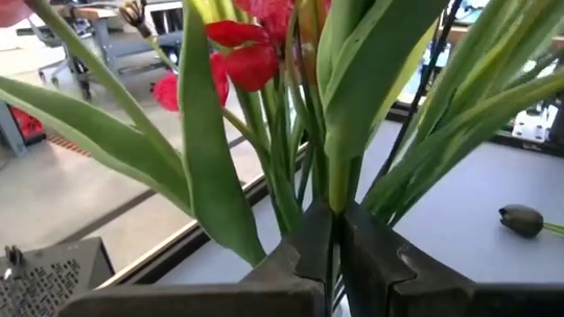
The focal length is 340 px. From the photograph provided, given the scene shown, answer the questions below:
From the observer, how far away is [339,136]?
0.297 ft

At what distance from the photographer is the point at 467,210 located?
435mm

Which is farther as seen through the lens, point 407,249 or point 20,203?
point 20,203

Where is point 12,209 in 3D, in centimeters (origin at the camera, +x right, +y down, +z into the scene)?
(-140.1, 26.3, 183.9)

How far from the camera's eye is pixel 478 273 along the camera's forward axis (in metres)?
0.345

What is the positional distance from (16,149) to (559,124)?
289.9 centimetres

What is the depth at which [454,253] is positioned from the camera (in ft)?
1.218

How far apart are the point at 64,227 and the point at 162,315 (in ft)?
6.449

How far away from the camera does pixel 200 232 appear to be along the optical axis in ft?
1.334

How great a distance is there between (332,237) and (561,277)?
0.391 metres

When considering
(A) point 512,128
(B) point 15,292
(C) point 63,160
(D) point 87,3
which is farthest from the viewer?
(D) point 87,3

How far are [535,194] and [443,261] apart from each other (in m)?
0.214

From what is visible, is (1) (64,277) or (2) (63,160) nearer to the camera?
(1) (64,277)

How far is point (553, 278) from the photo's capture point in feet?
1.089

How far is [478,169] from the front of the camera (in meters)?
0.520

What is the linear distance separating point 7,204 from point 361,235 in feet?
7.624

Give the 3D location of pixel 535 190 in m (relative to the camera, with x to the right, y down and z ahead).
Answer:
(0.367, 0.046, 0.463)

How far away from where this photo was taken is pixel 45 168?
2.194 meters

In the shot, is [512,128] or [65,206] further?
[65,206]

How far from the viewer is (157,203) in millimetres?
1812

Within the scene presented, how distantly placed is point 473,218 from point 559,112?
30.0cm

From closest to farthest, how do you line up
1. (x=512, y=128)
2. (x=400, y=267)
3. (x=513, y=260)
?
(x=400, y=267), (x=513, y=260), (x=512, y=128)

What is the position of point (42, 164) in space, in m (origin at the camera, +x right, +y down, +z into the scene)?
(-1.520, 0.036, 2.236)
